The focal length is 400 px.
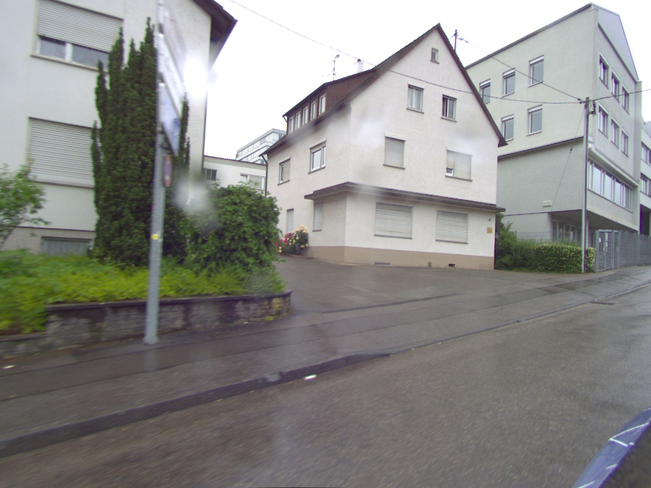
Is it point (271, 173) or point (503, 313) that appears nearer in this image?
point (503, 313)

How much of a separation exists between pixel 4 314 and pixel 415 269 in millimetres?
13990

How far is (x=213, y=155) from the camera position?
1313 inches

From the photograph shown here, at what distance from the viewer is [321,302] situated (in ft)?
27.9

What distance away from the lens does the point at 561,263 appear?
21092 millimetres

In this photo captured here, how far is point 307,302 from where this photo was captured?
841cm

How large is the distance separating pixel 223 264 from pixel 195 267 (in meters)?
0.49

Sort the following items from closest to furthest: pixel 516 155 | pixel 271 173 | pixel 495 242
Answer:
pixel 495 242
pixel 271 173
pixel 516 155

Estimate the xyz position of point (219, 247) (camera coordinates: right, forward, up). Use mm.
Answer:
(-1893, 7053, -51)

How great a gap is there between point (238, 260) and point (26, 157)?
232 inches

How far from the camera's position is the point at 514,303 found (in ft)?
33.4

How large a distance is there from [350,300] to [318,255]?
10.8 metres

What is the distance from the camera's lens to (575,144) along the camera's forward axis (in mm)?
24980

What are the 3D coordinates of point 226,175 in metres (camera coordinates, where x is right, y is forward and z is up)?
(-8.50, 33.84, 5.60)

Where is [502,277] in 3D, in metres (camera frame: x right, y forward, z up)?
(6.44, 15.23, -1.18)

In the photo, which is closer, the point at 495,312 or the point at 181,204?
the point at 181,204

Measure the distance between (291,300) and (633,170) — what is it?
3688 cm

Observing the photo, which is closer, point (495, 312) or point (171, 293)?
point (171, 293)

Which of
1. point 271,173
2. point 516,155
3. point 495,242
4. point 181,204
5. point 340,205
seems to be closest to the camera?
point 181,204

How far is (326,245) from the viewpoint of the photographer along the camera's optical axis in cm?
1934

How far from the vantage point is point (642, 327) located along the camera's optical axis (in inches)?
311

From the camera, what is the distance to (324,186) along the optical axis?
65.3 feet

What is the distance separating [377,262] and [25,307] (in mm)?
15513
